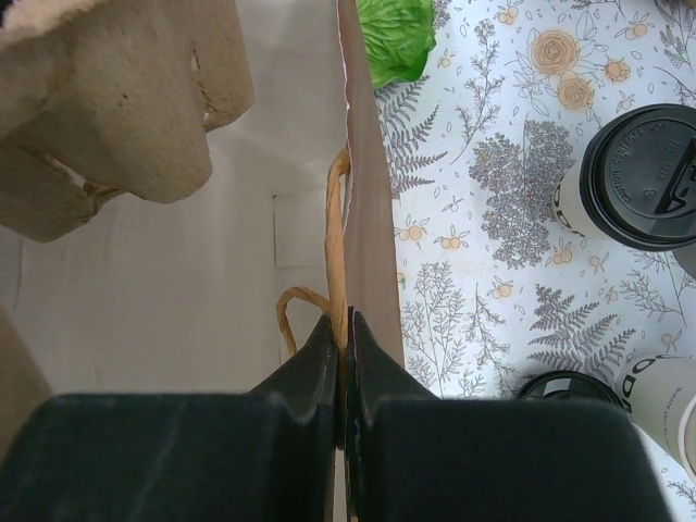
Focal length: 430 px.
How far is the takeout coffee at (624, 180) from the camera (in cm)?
26.3
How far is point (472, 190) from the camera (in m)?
0.381
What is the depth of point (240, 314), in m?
0.351
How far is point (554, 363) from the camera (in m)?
0.373
